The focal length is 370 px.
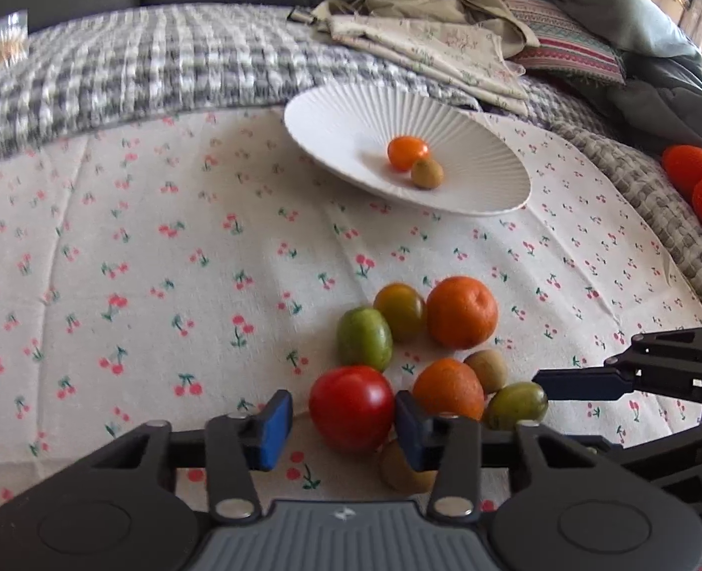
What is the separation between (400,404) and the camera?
132 mm

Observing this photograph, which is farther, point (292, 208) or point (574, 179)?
point (574, 179)

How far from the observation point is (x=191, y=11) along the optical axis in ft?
1.680

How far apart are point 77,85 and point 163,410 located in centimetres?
34.4

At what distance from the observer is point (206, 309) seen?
190mm

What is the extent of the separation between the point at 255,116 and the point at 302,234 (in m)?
0.175

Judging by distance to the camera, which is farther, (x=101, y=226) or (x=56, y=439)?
(x=101, y=226)

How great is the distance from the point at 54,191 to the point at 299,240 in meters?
0.215

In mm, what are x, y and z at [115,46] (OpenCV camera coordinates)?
(-260, -275, 289)

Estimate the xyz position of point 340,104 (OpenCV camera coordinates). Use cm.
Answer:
(-0.9, -17.1, 32.2)

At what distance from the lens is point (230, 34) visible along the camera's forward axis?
0.354 m

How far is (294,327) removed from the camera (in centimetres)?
19.3

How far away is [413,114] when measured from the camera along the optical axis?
0.348 meters

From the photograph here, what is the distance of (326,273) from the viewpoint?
0.222 m

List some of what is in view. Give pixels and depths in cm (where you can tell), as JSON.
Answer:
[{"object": "red tomato", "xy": [351, 408], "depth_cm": 14.0}, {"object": "small orange", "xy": [448, 388], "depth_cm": 15.5}, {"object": "kiwi", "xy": [401, 470]}]

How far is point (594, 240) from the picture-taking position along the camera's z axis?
0.327 metres

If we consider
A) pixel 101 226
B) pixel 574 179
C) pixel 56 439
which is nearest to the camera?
pixel 56 439

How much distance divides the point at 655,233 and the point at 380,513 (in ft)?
1.656
